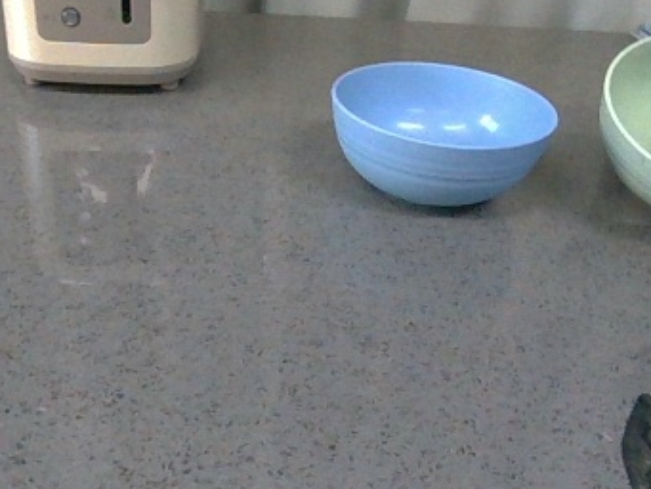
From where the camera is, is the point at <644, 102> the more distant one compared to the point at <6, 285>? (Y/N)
Y

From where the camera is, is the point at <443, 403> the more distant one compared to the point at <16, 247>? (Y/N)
N

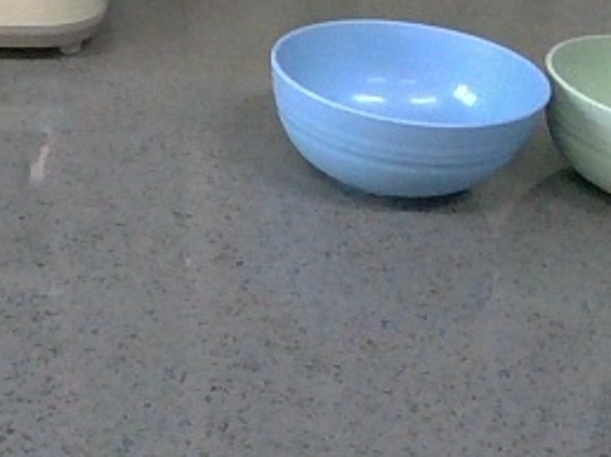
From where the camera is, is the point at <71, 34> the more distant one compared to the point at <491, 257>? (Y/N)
Y

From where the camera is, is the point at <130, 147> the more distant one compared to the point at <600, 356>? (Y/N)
Y

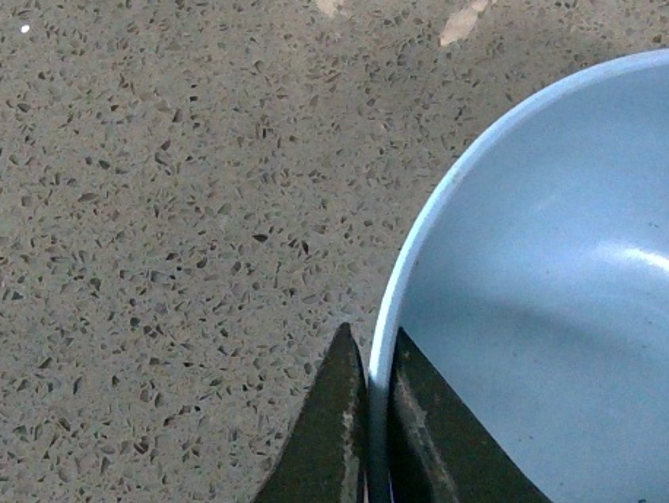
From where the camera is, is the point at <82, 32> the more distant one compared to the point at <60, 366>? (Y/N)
Y

